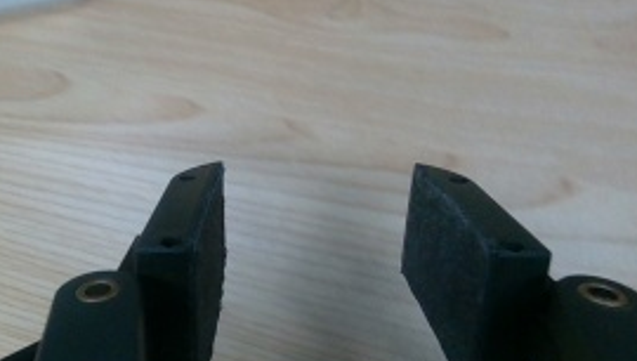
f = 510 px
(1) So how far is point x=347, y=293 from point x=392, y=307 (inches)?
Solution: ~0.5 inches
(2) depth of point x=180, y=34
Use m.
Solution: ~0.188 metres
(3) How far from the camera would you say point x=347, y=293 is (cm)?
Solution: ~14.2 centimetres
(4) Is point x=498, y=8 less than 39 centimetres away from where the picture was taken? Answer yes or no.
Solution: yes
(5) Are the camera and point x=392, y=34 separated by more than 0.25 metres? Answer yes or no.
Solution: no
